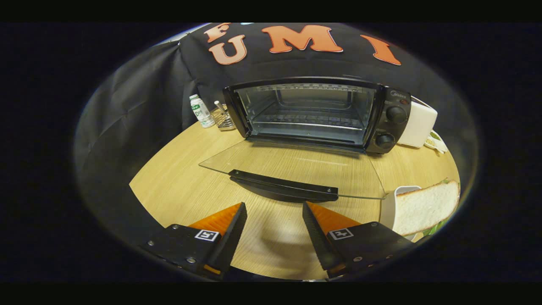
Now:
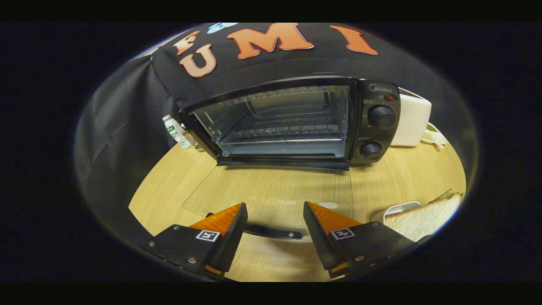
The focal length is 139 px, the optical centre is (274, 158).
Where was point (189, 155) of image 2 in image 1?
[209, 134]
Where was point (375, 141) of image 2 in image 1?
[388, 133]
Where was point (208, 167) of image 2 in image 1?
[232, 145]
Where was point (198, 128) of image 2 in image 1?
[238, 105]
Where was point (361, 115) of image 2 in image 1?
[382, 112]
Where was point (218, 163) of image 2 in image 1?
[246, 140]
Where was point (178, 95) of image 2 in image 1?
[201, 79]
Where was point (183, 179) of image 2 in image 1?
[204, 154]
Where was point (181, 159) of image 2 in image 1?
[200, 137]
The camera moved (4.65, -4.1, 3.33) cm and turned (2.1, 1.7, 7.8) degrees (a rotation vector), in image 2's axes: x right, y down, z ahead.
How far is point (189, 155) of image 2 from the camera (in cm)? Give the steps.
In image 1: (209, 134)
Lens distortion: too large to triangulate
Depth by eye ≈ 44.9 cm
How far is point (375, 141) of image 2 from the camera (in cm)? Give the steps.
In image 1: (388, 133)
Lens distortion: too large to triangulate
Depth by eye ≈ 15.2 cm
